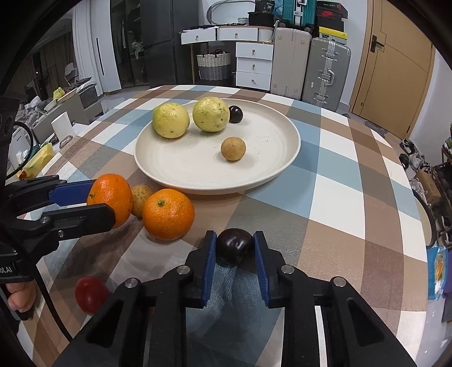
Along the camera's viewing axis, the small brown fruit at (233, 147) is 18.4 cm out.
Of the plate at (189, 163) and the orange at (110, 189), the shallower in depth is the orange.
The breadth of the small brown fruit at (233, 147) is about 2.8 cm.
